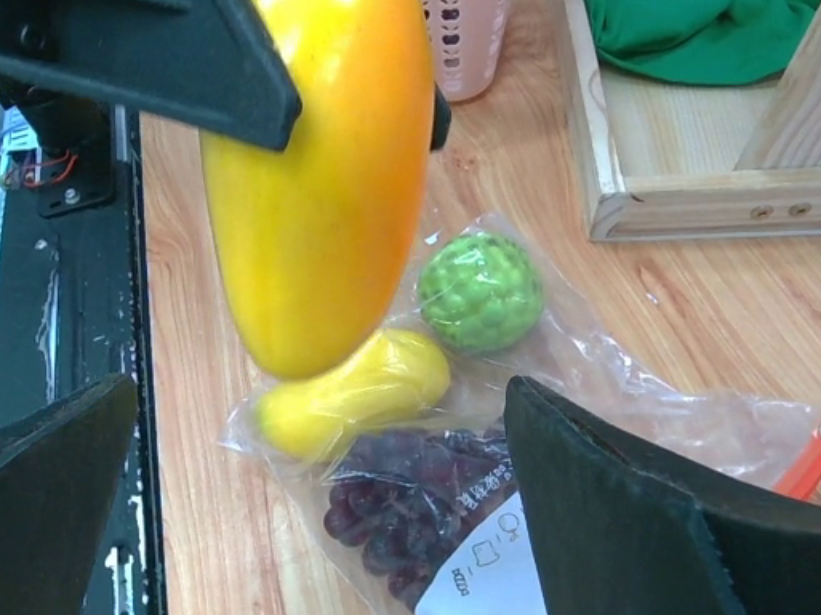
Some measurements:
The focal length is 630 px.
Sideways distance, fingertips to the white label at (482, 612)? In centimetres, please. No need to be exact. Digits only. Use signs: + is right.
7
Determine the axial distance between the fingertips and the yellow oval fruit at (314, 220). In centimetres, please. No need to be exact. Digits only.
3
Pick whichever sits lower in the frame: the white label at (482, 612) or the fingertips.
The white label at (482, 612)
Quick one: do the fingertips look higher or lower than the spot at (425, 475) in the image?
Higher
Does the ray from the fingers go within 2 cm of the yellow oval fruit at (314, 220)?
No
